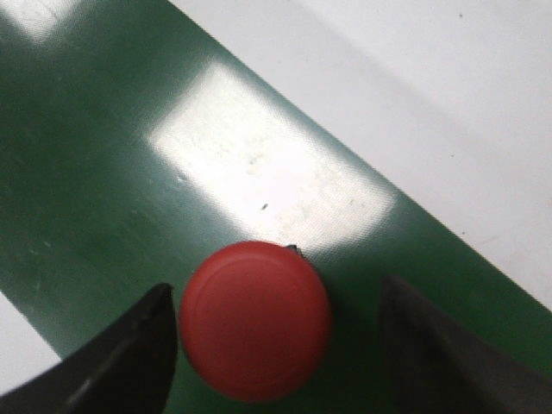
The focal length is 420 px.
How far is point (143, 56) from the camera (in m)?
0.203
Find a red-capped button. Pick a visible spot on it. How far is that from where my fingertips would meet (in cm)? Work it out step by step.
Where the fingertips would meet: pixel (284, 313), depth ~ 11.7 cm
Red-capped button: pixel (255, 316), depth ~ 10.6 cm
Ahead = object depth - fingertip depth = 10.6 - 11.7 = -1.1 cm
Right of the fingertips ~ -0.7 cm
Down from the fingertips ~ -0.2 cm
Distance = sqrt(ahead**2 + right**2 + down**2) = sqrt((-1.1)**2 + (-0.7)**2 + (-0.2)**2) = 1.3 cm
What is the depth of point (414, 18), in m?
0.273
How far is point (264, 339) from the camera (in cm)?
10.4
